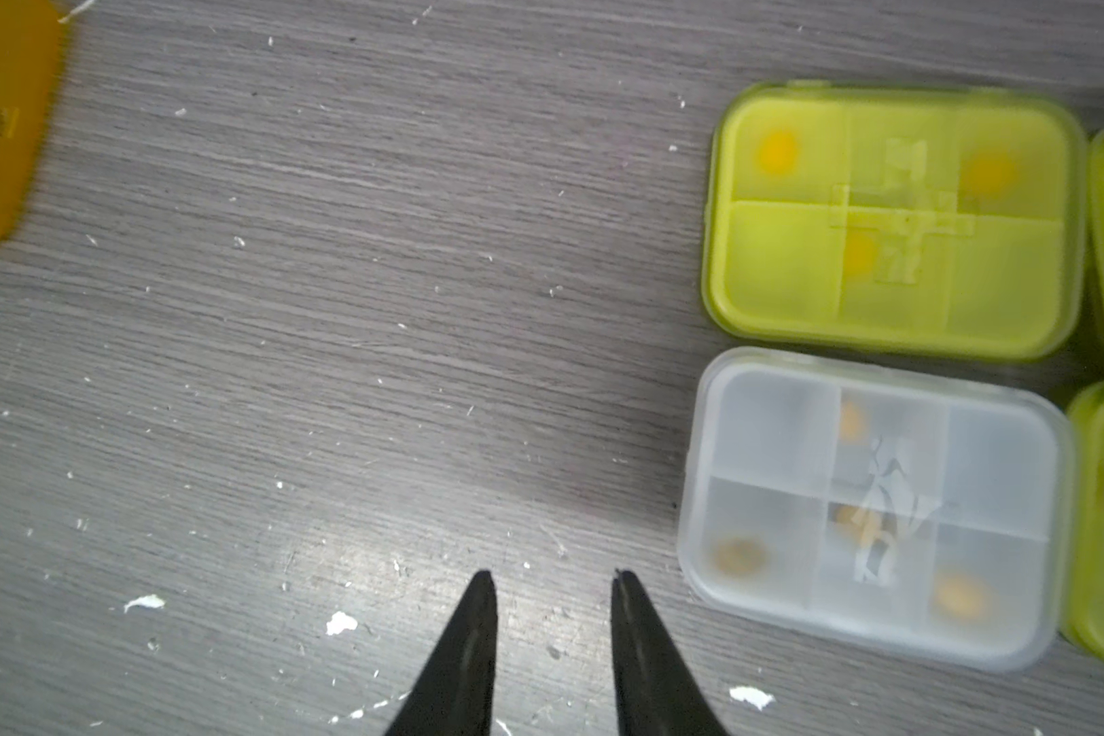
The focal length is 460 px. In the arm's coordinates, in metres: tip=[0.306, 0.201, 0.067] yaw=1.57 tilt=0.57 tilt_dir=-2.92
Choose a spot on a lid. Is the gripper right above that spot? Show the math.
Lid: at (878, 499)
Going straight down, the gripper lands at: (594, 513)
Error right in the picture ≈ 0.077 m
Error up in the picture ≈ 0.012 m
Picture right, in the arm's axes = (cos(yaw), sin(yaw)) = (cos(1.57), sin(1.57)) = (0.001, 1.000)
Picture up, in the arm's axes = (-sin(yaw), cos(yaw)) = (-1.000, 0.001)
Move = error right × picture right + error up × picture up = 0.077 × (0.001, 1.000) + 0.012 × (-1.000, 0.001) = (-0.012, 0.077) m
Goal = tip + move = (0.306, 0.201) + (-0.012, 0.077) = (0.294, 0.278) m
Distance to move = √((-0.012)² + 0.077²) = 0.078 m
Lined up (within 0.02 m)? 0.078 ≥ 0.02, so no
